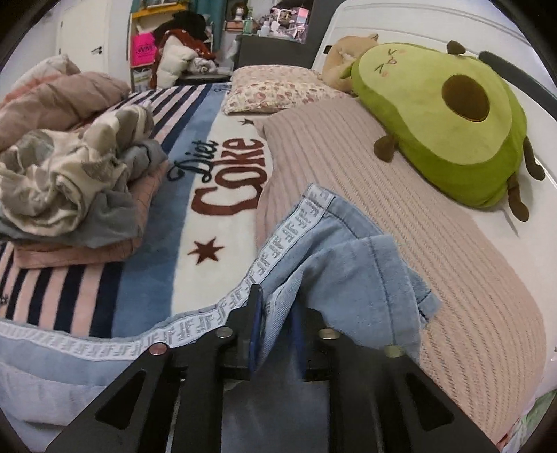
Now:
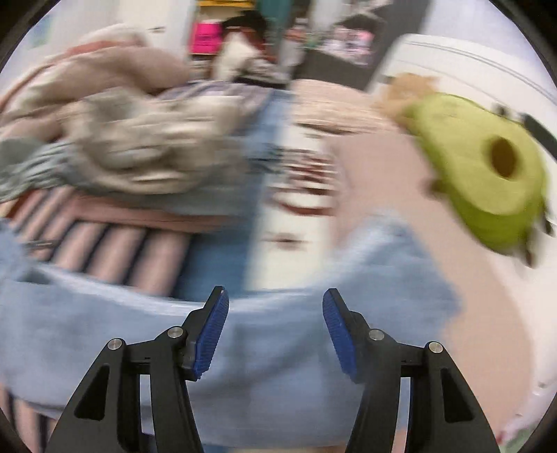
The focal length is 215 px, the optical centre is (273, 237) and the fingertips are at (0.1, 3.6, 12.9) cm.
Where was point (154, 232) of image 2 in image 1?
[83, 268]
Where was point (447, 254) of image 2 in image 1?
[417, 224]
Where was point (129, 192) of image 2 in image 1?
[47, 236]
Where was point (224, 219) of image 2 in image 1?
[132, 241]
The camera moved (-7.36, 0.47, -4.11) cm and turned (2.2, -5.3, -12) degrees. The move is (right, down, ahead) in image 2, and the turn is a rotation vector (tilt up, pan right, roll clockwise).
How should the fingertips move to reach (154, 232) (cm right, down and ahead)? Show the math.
In image 1: (83, 268)
Lens distortion: too large to triangulate
Depth by eye ≈ 24.5 cm
Right of the camera ≈ -15.2 cm
Down from the camera ≈ -0.6 cm
From the fingertips = (right, down, depth) − fingertips = (-15.2, -0.6, 24.5) − (0.1, 3.6, 12.9) = (-15.3, -4.2, 11.6) cm
Between the fingers? no
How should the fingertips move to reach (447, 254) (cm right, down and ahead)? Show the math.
In image 1: (417, 224)
Lens distortion: too large to triangulate
Depth by eye ≈ 21.3 cm
Right of the camera ≈ 22.8 cm
Down from the camera ≈ 2.3 cm
From the fingertips = (right, down, depth) − fingertips = (22.8, 2.3, 21.3) − (0.1, 3.6, 12.9) = (22.7, -1.3, 8.4) cm
Between the fingers? no
